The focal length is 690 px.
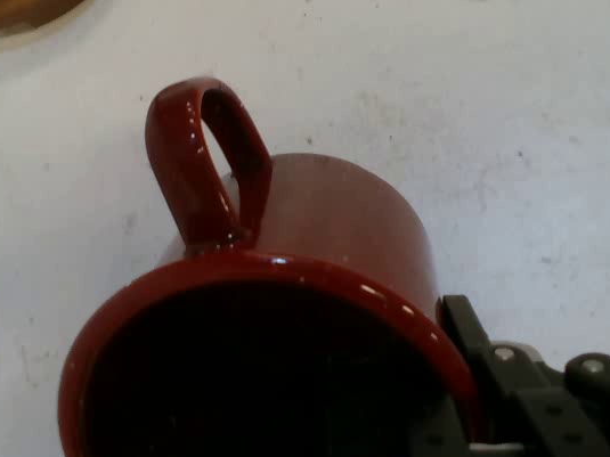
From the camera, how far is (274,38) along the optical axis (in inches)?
12.72

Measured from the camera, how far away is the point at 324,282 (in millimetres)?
126

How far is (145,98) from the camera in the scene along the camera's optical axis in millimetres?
330

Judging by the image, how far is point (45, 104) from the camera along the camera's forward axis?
0.342 meters

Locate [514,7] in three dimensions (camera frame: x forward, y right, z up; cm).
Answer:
(30.0, 9.1, 9.7)

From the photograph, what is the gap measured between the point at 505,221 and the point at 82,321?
188mm

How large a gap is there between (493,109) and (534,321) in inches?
3.54

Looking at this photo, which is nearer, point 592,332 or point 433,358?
point 433,358

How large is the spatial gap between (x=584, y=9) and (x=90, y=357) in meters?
0.253

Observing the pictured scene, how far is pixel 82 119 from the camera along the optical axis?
1.101 feet

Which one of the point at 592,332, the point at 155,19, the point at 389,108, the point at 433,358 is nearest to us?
the point at 433,358

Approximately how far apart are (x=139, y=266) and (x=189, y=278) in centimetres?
18.9

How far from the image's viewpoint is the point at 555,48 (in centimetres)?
29.1

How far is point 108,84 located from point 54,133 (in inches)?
1.40

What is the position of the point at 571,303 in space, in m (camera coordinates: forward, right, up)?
(0.265, 0.102, -0.029)

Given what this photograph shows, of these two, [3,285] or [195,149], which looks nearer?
[195,149]

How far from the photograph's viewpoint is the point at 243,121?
175mm

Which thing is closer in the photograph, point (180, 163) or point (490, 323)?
point (180, 163)

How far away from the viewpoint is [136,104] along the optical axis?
1.085 feet

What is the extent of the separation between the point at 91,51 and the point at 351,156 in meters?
0.145

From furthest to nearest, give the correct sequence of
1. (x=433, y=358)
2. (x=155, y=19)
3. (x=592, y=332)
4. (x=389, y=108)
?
(x=155, y=19)
(x=389, y=108)
(x=592, y=332)
(x=433, y=358)

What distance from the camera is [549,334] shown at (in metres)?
0.264

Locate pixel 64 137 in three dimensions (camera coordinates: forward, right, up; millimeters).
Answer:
(335, -116, 44)
